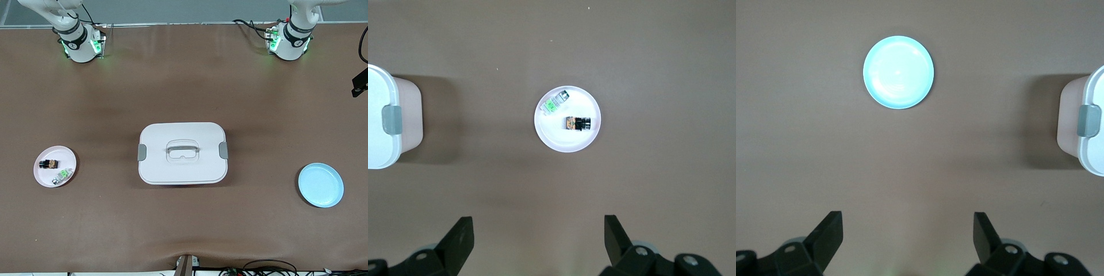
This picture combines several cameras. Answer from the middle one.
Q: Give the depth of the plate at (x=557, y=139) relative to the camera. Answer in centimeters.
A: In camera coordinates, the plate at (x=557, y=139) has a depth of 64.3 centimeters.
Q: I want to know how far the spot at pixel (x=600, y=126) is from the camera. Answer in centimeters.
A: The spot at pixel (x=600, y=126) has a depth from the camera of 63.4 centimeters.
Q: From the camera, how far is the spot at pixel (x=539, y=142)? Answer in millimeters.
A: The spot at pixel (x=539, y=142) has a depth from the camera of 648 millimeters.
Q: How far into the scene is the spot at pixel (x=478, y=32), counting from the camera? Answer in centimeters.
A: The distance between the lens and the spot at pixel (x=478, y=32) is 60.5 centimeters.
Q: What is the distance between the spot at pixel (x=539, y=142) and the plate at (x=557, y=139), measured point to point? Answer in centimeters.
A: Taking depth into account, the spot at pixel (x=539, y=142) and the plate at (x=557, y=139) are 5.4 centimeters apart.
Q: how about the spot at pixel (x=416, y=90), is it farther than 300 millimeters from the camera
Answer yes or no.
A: yes
